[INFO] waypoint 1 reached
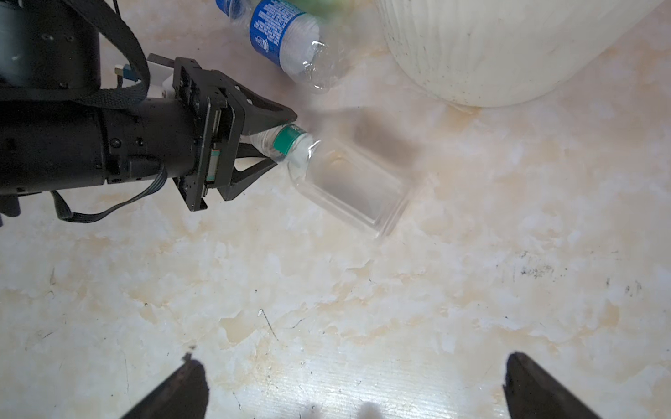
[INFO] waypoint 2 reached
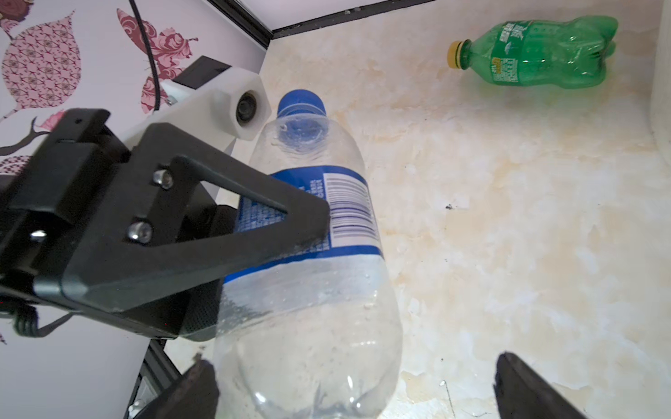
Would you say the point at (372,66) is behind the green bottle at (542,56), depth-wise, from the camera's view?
yes

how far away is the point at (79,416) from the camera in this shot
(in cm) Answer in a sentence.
In this image, the depth of the point at (79,416) is roughly 67.8 cm.

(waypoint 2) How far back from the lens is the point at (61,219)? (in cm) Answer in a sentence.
The camera sees the point at (61,219) at a depth of 10.9 cm.

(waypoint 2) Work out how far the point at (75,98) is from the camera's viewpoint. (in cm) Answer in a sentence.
The distance from the camera to the point at (75,98) is 56.9 cm.

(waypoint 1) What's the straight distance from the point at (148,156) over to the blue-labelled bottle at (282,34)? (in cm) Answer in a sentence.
Between the point at (148,156) and the blue-labelled bottle at (282,34), the distance is 15.7 cm.

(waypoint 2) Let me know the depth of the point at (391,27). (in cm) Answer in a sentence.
The distance from the camera to the point at (391,27) comes out to 49.3 cm.

